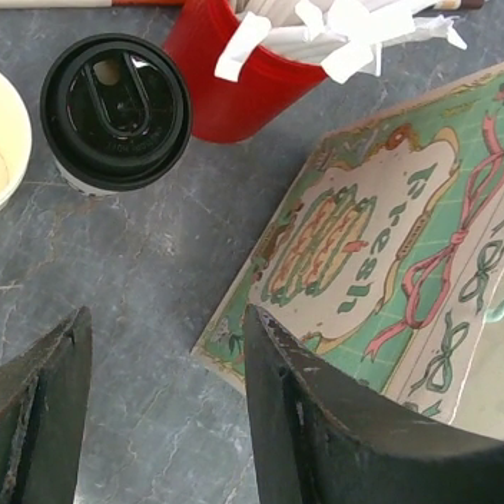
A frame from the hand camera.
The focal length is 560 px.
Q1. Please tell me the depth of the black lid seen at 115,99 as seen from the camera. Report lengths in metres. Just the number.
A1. 0.315

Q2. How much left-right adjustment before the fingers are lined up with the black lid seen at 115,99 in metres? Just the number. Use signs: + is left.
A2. +0.030

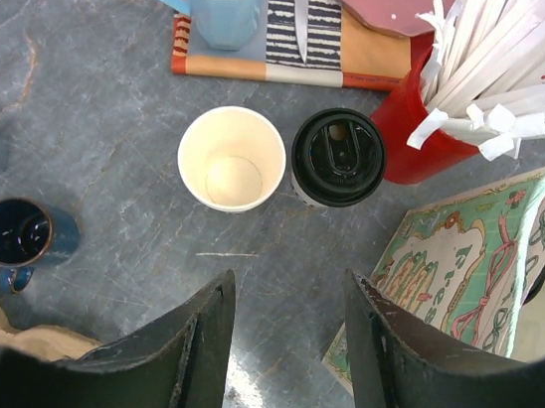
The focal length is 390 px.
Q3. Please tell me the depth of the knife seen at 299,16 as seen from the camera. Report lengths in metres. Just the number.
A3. 0.479

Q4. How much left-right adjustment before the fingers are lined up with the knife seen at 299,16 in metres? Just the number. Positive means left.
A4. -0.011

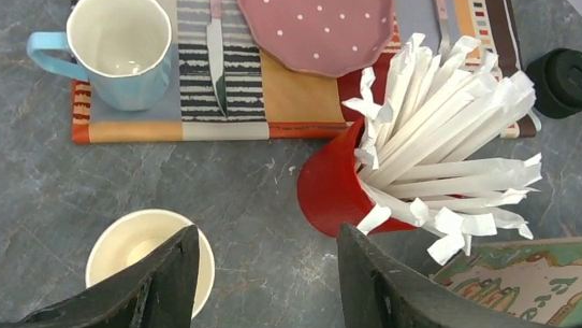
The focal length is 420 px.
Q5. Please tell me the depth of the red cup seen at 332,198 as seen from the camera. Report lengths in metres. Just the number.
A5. 0.373

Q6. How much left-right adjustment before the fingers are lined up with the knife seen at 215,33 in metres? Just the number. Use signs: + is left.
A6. +0.063

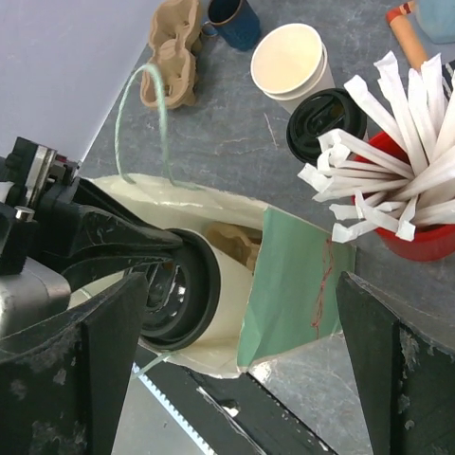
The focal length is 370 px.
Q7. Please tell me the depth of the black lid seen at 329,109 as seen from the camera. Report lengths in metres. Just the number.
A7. 0.394

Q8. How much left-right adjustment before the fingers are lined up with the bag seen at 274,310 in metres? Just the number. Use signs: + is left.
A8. -0.022

